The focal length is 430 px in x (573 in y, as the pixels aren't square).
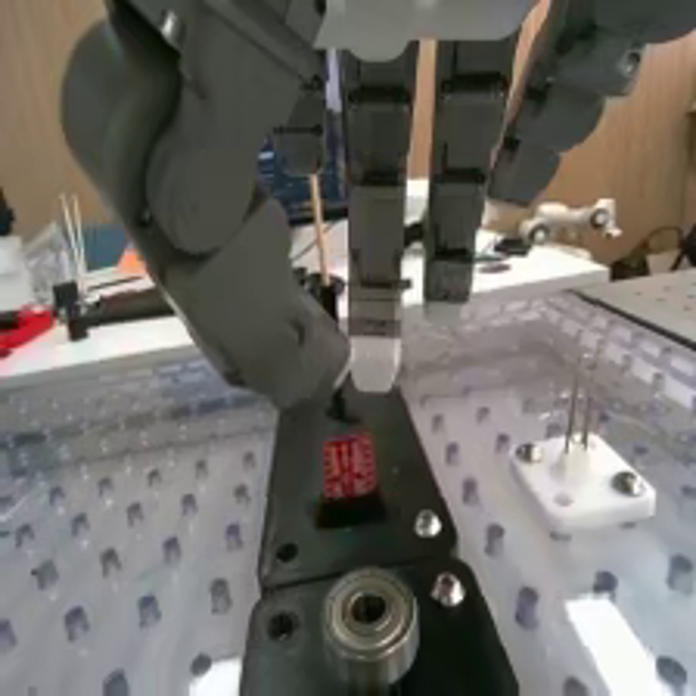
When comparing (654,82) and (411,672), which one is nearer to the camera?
(411,672)

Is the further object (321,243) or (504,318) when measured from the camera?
(504,318)

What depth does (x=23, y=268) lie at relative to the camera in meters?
0.977

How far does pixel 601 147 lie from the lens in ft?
8.283

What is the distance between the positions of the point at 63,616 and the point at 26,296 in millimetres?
1296

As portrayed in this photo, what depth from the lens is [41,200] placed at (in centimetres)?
248.5

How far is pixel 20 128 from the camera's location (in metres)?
2.408

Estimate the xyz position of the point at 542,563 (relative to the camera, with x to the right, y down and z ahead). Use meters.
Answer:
(0.063, 0.054, 0.140)

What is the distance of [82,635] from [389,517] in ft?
0.355

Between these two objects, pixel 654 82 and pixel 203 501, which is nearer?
pixel 203 501

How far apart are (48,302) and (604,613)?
1.222 metres

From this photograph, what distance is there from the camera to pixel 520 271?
73.5cm

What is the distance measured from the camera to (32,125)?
2.407 metres

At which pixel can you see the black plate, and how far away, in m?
(296,629), 0.123 m

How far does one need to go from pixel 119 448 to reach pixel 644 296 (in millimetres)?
398

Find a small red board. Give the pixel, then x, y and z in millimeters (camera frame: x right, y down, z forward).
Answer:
(349, 464), at (-1, 33, 160)

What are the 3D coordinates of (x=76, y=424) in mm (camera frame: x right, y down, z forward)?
(-187, 39, 286)

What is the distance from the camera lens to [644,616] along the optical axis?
0.120 metres

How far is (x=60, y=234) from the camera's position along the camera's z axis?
3.376 feet
